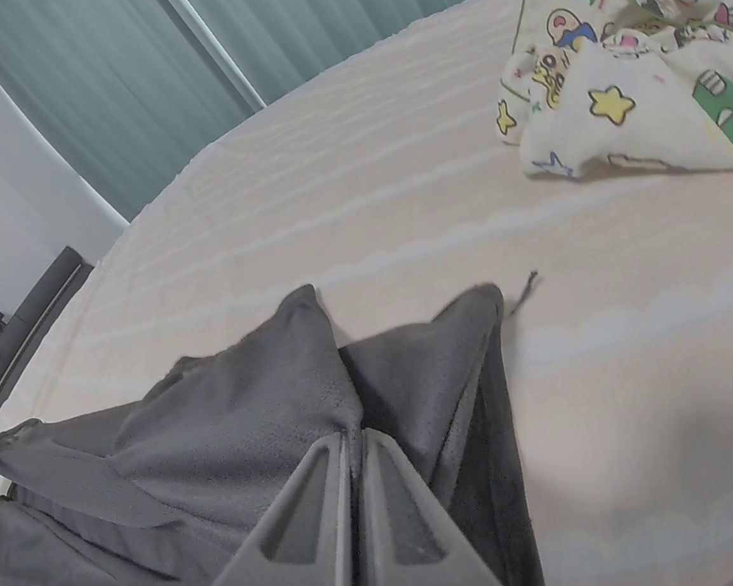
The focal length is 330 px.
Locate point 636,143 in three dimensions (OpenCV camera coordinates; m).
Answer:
(0.133, -0.069, 0.124)

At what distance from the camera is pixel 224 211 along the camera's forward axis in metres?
0.451

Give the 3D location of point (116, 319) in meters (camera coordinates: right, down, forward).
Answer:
(-0.376, 0.047, 0.419)

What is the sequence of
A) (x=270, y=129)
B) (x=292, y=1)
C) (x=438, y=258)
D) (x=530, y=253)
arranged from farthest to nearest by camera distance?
(x=292, y=1) → (x=270, y=129) → (x=438, y=258) → (x=530, y=253)

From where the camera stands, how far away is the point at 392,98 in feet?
1.325

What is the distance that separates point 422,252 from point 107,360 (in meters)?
0.406

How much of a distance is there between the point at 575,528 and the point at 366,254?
7.12 inches

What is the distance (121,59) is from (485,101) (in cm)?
195.0

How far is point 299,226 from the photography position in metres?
0.293

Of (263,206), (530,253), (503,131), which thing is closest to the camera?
(530,253)

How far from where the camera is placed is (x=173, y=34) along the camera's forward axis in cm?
112.0

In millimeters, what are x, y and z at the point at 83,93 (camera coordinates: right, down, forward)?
(-1647, -1144, 1303)

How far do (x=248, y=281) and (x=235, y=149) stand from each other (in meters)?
0.674

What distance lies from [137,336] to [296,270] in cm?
24.4

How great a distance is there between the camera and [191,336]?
268mm

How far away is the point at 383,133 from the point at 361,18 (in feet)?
3.918

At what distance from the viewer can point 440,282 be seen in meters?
0.171

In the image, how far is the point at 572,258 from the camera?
139mm

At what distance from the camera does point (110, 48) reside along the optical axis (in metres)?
1.131

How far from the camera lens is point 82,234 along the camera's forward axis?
6.053ft

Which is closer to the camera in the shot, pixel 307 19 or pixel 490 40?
pixel 490 40

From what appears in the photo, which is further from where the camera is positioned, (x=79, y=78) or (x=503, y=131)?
(x=79, y=78)

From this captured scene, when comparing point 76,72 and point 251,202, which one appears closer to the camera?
point 251,202
